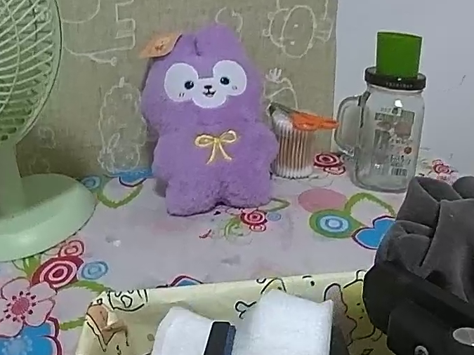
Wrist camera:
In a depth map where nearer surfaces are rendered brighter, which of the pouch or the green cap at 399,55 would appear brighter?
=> The pouch
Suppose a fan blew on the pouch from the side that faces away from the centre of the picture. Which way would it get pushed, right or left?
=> Left
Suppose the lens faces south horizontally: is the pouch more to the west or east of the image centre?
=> West
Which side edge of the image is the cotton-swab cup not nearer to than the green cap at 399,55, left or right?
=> Right
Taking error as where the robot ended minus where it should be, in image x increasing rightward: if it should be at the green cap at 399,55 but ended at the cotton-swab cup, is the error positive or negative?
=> Negative
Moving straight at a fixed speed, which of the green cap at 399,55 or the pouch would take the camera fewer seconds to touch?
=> The pouch
